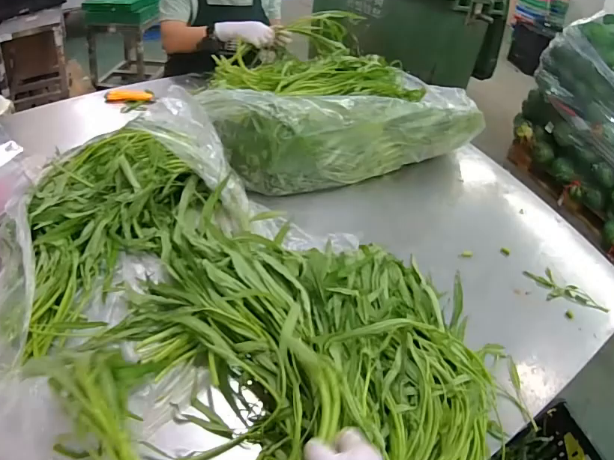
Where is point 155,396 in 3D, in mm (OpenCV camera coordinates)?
(-194, 212, 540)

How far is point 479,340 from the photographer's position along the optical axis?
0.722 meters

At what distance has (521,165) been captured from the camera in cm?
311.3

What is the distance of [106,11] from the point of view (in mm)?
2363

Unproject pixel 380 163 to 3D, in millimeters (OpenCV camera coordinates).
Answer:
(163, -148, 1011)

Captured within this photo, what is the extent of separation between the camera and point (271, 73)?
3.789 ft

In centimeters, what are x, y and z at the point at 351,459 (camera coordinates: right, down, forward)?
(4.2, 20.0, 36.9)

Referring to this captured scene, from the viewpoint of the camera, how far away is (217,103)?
0.929m

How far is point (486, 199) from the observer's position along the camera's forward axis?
41.89 inches

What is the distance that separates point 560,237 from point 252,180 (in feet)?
2.457

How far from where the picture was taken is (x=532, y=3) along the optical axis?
578.3 cm

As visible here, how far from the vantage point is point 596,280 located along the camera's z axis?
2.974 ft

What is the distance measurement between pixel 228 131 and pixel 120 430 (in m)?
0.683

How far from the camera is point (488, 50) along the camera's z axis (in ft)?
9.445
